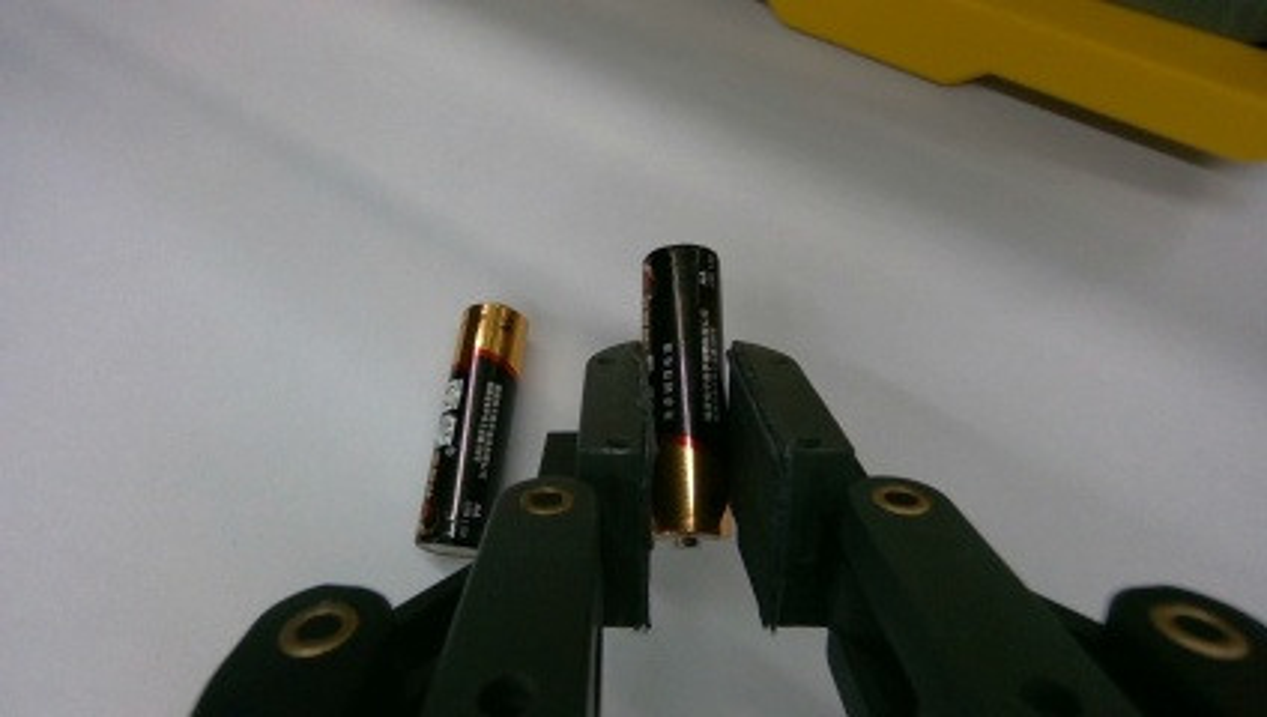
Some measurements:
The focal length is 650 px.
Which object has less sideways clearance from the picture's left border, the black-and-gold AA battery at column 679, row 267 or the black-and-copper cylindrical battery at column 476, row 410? the black-and-copper cylindrical battery
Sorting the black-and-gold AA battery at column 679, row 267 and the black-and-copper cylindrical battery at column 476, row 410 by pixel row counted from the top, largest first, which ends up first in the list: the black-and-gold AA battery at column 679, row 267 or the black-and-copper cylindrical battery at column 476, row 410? the black-and-copper cylindrical battery
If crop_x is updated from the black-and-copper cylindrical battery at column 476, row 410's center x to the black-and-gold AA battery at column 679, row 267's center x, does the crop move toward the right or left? right
